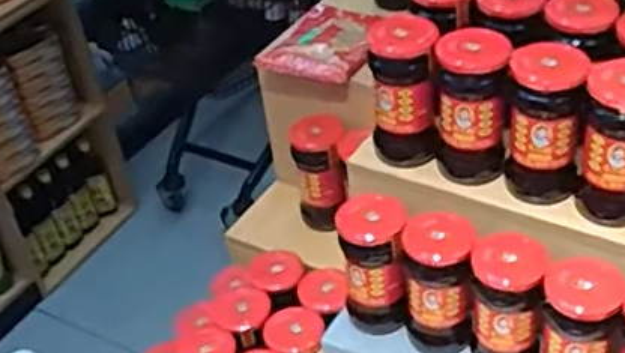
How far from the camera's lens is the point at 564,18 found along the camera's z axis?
801mm

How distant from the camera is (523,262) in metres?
0.742

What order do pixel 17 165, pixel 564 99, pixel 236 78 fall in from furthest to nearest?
pixel 236 78 → pixel 17 165 → pixel 564 99

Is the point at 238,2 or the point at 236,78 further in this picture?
the point at 236,78

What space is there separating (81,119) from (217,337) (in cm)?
153.5

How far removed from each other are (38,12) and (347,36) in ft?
4.442

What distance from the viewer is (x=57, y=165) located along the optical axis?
7.871 ft

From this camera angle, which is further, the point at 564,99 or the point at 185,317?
the point at 185,317

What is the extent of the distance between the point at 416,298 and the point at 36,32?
1.663m

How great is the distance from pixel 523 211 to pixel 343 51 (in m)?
0.342

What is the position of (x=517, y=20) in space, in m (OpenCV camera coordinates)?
(0.197, -0.150, 0.818)

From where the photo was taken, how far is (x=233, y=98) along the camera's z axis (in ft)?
9.511

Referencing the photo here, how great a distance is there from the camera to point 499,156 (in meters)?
0.795

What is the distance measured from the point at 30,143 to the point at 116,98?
498 mm

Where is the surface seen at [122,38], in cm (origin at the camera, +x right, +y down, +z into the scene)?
(-56.2, -40.9, 256.1)

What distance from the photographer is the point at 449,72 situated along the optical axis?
29.83 inches

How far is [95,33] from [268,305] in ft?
5.912

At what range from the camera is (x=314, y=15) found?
1095 mm

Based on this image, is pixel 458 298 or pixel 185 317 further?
pixel 185 317

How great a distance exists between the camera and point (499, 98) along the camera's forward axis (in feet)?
2.487

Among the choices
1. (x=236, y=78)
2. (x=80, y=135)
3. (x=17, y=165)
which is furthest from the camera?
(x=236, y=78)

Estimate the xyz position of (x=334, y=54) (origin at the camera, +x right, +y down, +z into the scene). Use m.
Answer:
(0.026, -0.147, 1.033)

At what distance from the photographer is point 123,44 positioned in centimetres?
254.6
